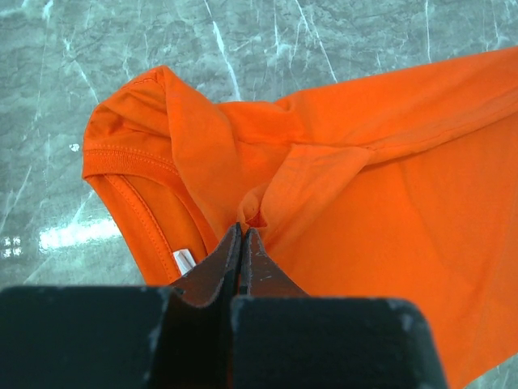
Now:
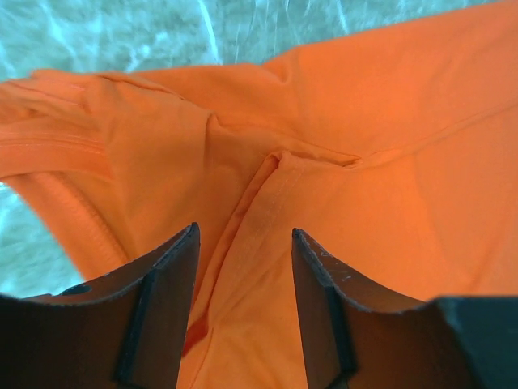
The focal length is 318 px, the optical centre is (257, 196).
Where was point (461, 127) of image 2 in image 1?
[443, 152]
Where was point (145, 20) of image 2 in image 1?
[189, 75]
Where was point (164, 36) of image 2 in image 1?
[202, 85]
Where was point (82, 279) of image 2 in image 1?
[134, 261]
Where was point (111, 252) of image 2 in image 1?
[157, 239]
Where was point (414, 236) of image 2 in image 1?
[413, 243]
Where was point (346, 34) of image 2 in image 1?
[337, 83]
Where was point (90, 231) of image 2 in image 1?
[143, 221]
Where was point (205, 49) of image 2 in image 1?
[230, 94]
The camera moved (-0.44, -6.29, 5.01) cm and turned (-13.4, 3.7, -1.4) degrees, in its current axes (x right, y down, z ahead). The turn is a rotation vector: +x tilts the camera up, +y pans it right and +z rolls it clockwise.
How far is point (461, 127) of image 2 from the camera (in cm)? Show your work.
Match in image 1: (443, 152)
Lens distortion: small
Without the rotation = (443, 152) rotated by (13.4, -3.7, 1.4) degrees = (428, 80)
Parallax in y = 80 − 127 = -47 px
Pixels from centre = 80 − 196 = -116 px
Depth = (focal length × move down − pixels from centre × move ahead) / parallax = (318 × (-6.29) − (-116) × 5.01) / (-47) = (-2000.22 − (-581.16)) / (-47) = -1419.06 / (-47) = 30.2 cm
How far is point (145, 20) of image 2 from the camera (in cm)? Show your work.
Match in image 1: (189, 75)
Lens distortion: small
Without the rotation = (189, 75) rotated by (13.4, -3.7, 1.4) degrees = (161, -26)
Parallax in y = -26 − 20 = -46 px
Pixels from centre = -26 − 196 = -222 px
Depth = (focal length × move down − pixels from centre × move ahead) / parallax = (318 × (-6.29) − (-222) × 5.01) / (-46) = (-2000.22 − (-1112.22)) / (-46) = -888 / (-46) = 19.3 cm
